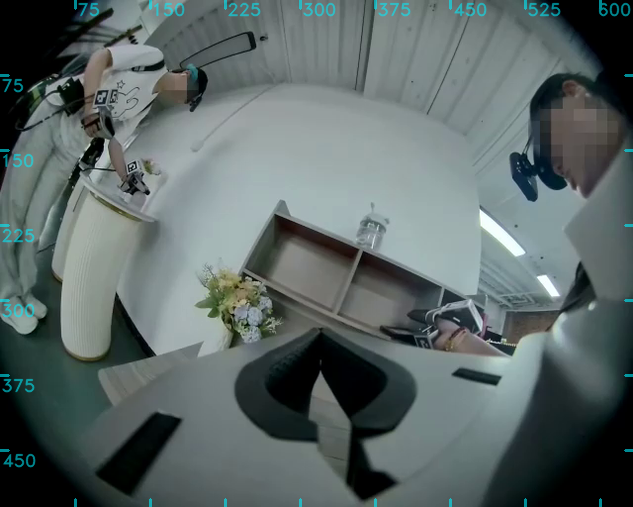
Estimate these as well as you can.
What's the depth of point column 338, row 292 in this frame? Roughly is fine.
roughly 54 centimeters
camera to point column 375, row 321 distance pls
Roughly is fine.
roughly 51 centimeters
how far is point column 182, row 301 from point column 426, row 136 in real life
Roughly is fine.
roughly 182 centimeters
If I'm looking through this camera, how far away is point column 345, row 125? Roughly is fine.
roughly 78 centimeters
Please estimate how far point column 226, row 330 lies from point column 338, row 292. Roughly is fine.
roughly 38 centimeters
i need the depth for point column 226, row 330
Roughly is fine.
roughly 32 centimeters
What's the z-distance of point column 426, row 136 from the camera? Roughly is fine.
roughly 78 centimeters
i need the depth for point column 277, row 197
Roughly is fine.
roughly 65 centimeters
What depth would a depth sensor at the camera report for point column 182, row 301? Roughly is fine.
roughly 54 centimeters
